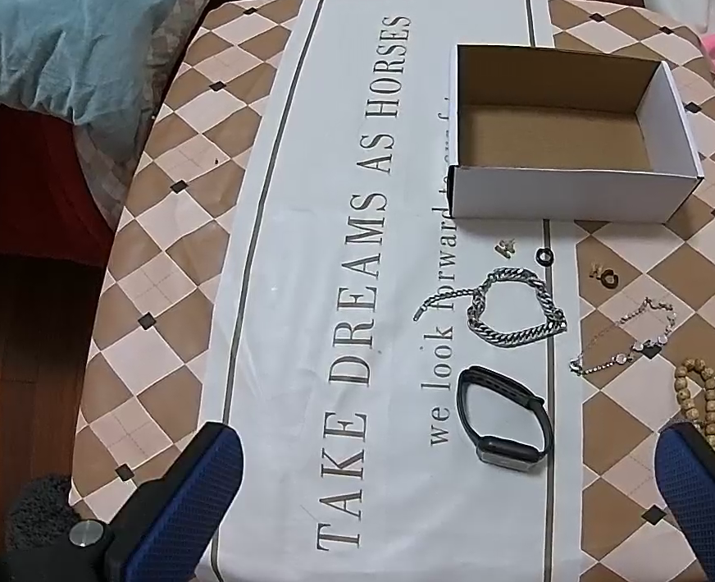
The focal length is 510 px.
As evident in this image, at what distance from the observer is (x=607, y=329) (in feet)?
1.060

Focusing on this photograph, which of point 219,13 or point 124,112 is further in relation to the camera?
point 219,13

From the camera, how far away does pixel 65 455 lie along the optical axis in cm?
83.6

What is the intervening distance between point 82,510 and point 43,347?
748mm

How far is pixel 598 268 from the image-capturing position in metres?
0.340

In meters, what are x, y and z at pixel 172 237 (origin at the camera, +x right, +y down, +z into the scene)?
(-0.157, -0.043, 0.403)

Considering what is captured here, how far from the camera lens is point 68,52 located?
395 mm

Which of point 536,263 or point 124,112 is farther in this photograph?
point 124,112

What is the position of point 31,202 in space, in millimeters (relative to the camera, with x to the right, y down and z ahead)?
(-452, -114, 577)

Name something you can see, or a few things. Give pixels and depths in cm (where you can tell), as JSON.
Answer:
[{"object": "wooden bead bracelet", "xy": [697, 391]}, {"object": "silver chain bracelet", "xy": [516, 308]}, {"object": "empty cardboard box", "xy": [574, 205], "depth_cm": 33.7}, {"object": "black smart band", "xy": [504, 416]}, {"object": "checkered cloth", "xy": [197, 254], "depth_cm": 39.4}, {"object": "thin silver bracelet", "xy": [623, 338]}]

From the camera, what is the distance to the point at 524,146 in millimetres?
385

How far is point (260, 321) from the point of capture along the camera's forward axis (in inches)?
14.39

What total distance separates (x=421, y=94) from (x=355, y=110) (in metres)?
0.061

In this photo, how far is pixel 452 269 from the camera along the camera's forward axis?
1.176ft

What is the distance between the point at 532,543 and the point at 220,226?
0.331 metres

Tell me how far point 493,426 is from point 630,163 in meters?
0.245

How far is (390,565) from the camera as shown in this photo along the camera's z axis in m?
0.292

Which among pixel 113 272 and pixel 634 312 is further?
pixel 113 272
